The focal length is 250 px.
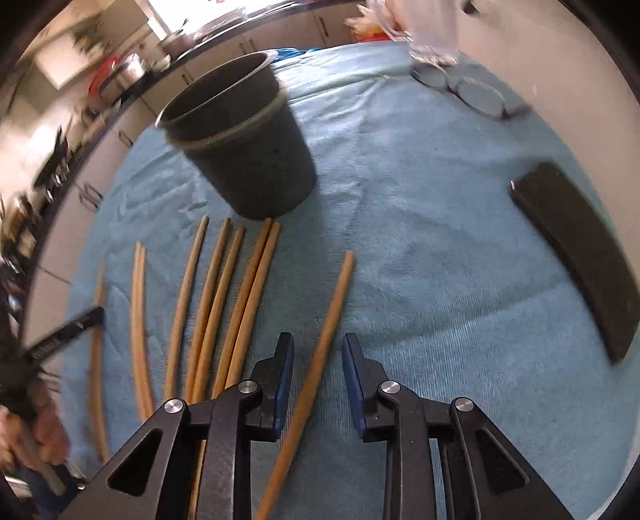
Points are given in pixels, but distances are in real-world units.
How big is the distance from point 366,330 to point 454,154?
152 millimetres

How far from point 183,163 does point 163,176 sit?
35mm

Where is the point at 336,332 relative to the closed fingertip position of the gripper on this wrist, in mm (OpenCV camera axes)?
(10, -6, 3)

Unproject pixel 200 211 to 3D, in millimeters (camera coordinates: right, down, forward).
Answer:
(-106, -60, 203)

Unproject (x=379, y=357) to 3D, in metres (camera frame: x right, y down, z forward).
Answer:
(0.033, 0.042, 0.121)

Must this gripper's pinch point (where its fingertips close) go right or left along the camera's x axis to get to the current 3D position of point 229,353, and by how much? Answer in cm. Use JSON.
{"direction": "left", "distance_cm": 5.4}

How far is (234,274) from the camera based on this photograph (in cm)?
16.5

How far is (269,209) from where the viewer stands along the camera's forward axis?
164 millimetres

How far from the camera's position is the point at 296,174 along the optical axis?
0.153m

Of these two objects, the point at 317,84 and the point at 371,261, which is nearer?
the point at 371,261

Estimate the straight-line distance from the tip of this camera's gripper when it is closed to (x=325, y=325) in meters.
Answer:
0.011

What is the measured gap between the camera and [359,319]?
131 mm

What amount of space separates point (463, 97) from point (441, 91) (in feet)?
0.088

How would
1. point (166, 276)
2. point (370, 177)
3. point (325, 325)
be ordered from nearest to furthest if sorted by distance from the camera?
point (325, 325), point (370, 177), point (166, 276)

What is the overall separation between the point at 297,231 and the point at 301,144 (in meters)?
0.059

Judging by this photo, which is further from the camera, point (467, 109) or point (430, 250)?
point (467, 109)

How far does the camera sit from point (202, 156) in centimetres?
11.2

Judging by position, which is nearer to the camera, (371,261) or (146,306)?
(371,261)

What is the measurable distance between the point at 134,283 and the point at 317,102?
26.9 centimetres

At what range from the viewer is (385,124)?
0.183 metres

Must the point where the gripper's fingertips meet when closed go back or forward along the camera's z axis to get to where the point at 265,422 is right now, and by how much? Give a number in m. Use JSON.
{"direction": "back", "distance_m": 0.063}

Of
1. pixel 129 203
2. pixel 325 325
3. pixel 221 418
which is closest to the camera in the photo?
pixel 221 418

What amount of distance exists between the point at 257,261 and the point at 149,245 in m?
0.146

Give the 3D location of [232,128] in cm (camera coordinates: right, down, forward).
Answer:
(-4.2, -7.4, 10.1)

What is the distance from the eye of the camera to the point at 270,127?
4.52 inches

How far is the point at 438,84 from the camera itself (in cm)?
18.7

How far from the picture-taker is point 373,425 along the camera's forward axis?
64 mm
